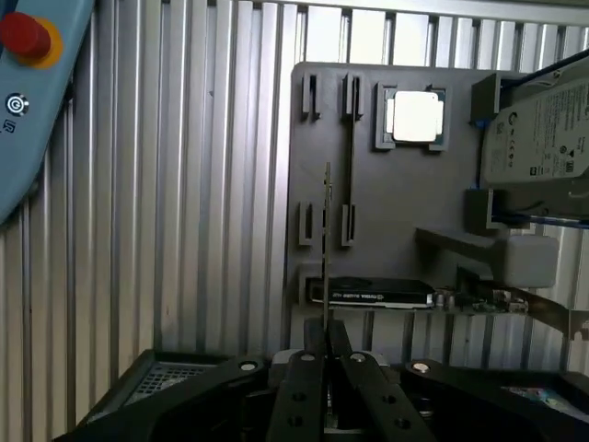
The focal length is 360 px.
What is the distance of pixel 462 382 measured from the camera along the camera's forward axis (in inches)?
3.67

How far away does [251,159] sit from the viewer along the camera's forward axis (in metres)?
0.328

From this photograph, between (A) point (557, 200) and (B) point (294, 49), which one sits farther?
(B) point (294, 49)

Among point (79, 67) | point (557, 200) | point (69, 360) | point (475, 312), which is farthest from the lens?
point (69, 360)

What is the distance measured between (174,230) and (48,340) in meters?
0.157

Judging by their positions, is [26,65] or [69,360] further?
[69,360]

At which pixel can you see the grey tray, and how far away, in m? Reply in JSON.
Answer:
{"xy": [386, 229], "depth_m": 0.330}

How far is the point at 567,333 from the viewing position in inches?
8.75

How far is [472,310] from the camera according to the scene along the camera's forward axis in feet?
0.859

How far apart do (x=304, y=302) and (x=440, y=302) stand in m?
0.105

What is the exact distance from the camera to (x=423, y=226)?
0.331m

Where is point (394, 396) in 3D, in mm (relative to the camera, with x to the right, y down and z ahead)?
(24, 40, 84)

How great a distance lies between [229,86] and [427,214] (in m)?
0.213

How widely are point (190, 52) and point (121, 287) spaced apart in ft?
0.722

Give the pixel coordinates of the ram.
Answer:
[328, 229]

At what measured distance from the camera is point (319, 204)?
0.326m

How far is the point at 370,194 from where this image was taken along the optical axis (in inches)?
12.85

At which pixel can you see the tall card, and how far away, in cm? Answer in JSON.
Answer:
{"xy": [376, 293], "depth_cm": 26.1}

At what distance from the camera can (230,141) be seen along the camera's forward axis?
32.7cm

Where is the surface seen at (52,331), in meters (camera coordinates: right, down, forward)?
(-0.223, 0.098, 0.332)
